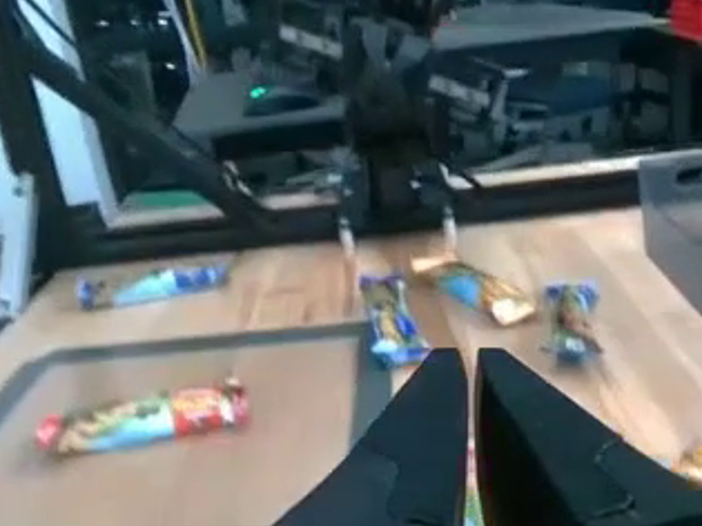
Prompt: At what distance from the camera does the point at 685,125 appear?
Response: 2523 mm

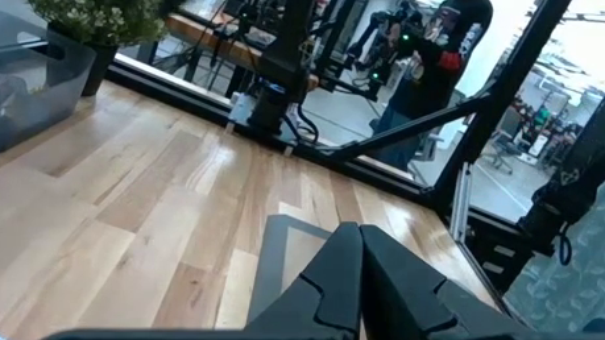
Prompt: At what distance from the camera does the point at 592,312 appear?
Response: 2539 mm

